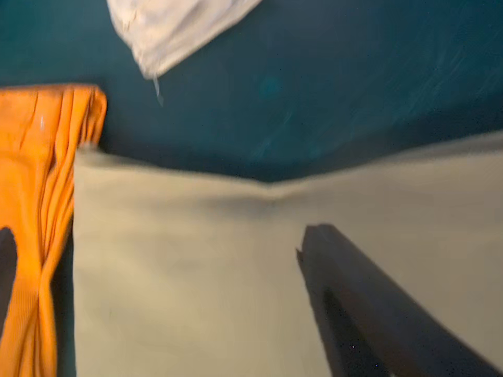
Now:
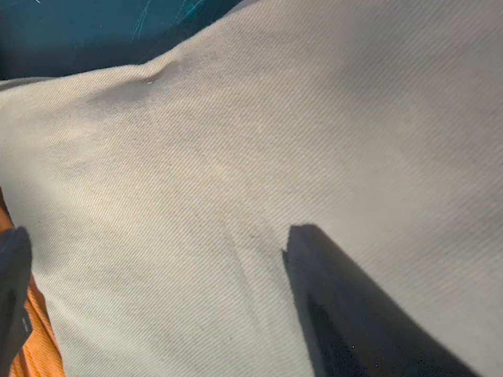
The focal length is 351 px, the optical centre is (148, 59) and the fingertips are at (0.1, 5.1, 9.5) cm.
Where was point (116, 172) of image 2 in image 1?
[230, 280]
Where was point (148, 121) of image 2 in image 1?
[271, 238]
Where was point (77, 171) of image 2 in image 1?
[181, 269]
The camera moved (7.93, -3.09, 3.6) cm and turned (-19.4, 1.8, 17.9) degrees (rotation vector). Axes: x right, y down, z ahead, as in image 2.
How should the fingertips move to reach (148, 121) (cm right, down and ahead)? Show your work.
Match in image 1: (271, 238)
Lens distortion: small
Corrected for the turn = (271, 238) rotated by (19.4, -1.8, -17.9) degrees = (276, 68)
Parallax in x = 276 - 148 = 128 px
Pixels from centre = 276 - 148 = 128 px
Depth = (focal length * move right - pixels from centre * move ahead) / parallax = (351 * 7.93 - 128 * 3.6) / 128 = (2783.43 - 460.8) / 128 = 2322.63 / 128 = 18.1 cm
Right of the camera: about 0.0 cm
Down from the camera: about 2.9 cm
Offset = (right, down, depth) - fingertips = (0.0, 2.9, 18.1) - (0.1, 5.1, 9.5) = (-0.1, -2.2, 8.6) cm
Between the fingers? no
